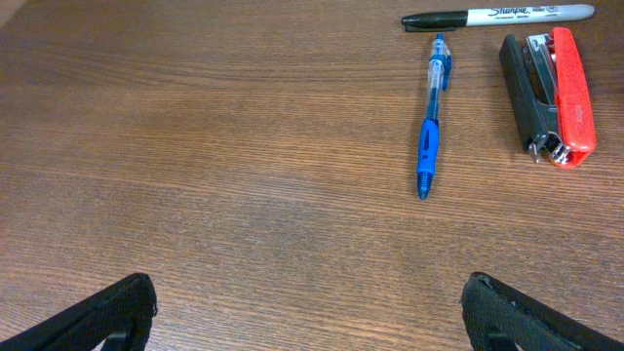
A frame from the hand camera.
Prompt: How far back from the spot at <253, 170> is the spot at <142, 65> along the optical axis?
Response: 3.4 inches

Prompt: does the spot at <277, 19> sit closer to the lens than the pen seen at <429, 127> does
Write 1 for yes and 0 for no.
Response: 0

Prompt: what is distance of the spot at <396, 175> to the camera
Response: 8.2 inches

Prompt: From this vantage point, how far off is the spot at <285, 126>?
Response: 9.7 inches

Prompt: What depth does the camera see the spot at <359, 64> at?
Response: 10.3 inches

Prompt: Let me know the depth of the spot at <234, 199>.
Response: 8.8 inches

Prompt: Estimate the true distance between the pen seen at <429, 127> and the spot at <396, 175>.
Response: 1.5 inches

